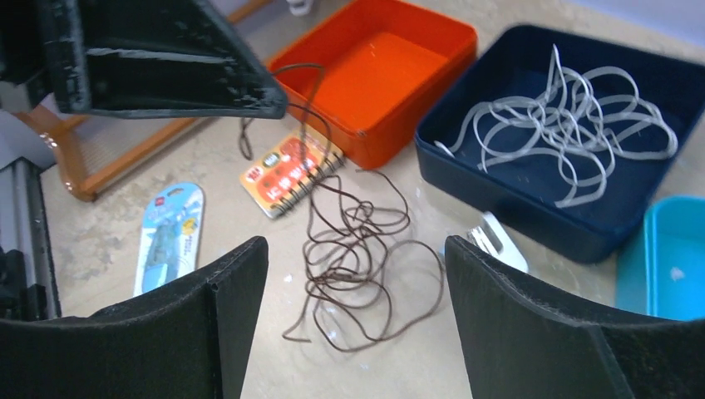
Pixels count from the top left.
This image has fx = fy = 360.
Would the test x < width / 2 evaluate to true for the navy tray at pixel (x=584, y=230)?
A) no
B) yes
A
In a vertically flipped version of this photo, is the navy tray at pixel (x=584, y=230) on the right or left?
A) left
B) right
B
